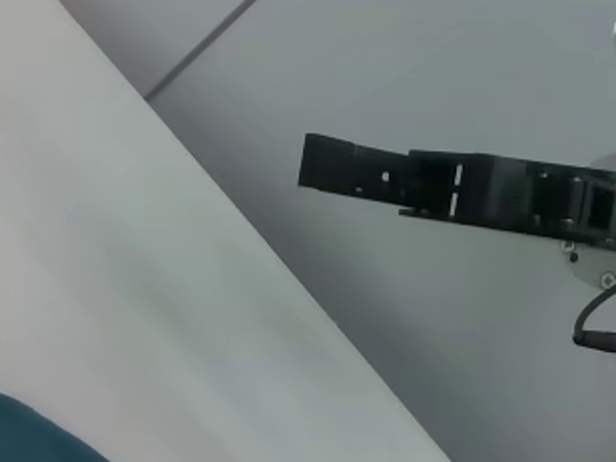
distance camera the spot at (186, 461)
Depth: 55.5 cm.

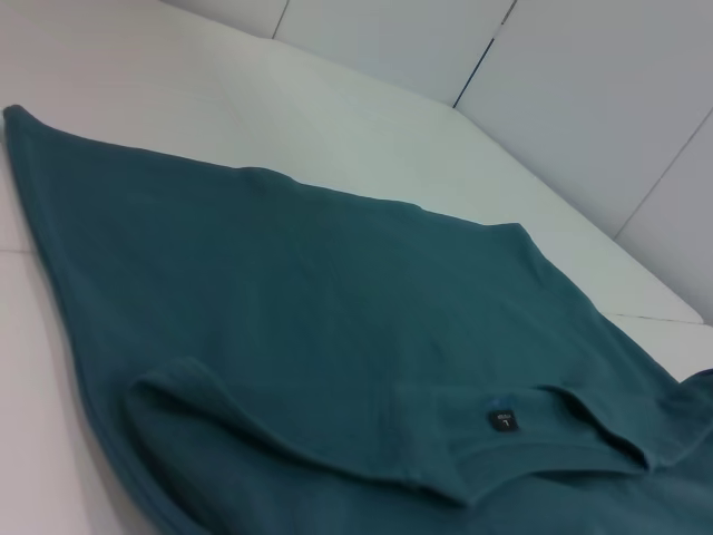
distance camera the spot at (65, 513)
Depth: 24.1 cm.

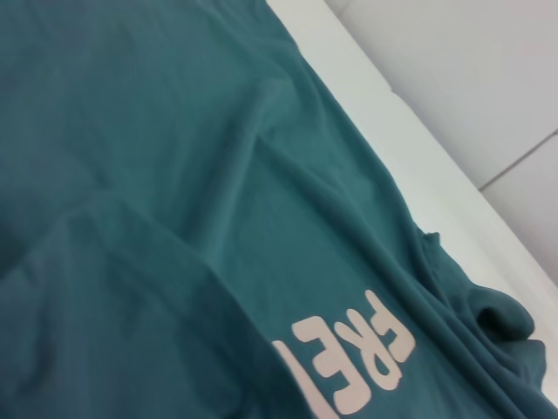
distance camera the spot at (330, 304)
Depth: 32.5 cm.

